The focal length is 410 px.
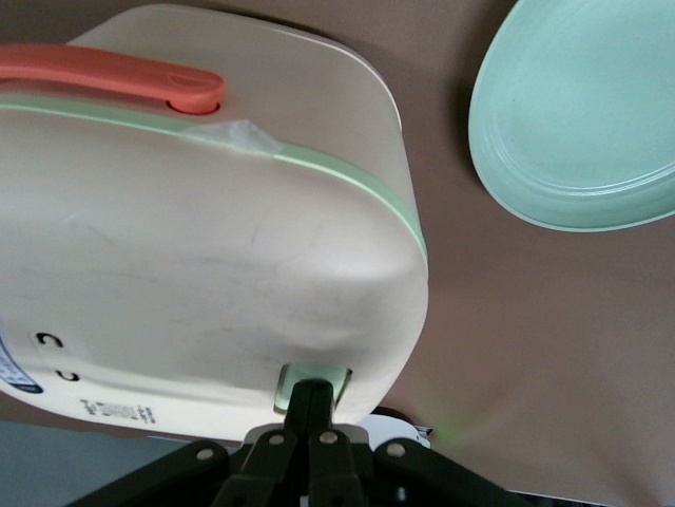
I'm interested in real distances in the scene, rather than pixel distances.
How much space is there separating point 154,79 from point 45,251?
60 millimetres

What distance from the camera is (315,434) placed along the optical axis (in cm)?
11.1

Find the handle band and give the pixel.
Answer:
(107, 74)

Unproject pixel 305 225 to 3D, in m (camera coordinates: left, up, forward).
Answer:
(0.010, 0.008, 0.115)

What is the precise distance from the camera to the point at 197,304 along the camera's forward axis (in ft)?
0.41

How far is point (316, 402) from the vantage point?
0.434 ft

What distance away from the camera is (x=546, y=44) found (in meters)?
0.23

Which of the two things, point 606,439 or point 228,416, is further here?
point 606,439

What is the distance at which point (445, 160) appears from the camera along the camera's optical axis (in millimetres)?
290

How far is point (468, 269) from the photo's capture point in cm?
36.7

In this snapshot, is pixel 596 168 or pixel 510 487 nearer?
pixel 596 168

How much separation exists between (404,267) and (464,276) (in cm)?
26.2

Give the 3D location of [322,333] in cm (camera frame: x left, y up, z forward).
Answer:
(0.7, -2.6, 13.2)

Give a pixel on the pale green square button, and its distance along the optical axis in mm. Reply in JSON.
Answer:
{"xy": [311, 376], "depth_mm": 149}

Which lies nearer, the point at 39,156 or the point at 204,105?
the point at 39,156

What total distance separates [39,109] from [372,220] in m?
0.10

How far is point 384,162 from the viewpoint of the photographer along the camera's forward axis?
0.484 ft

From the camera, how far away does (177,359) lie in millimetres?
143
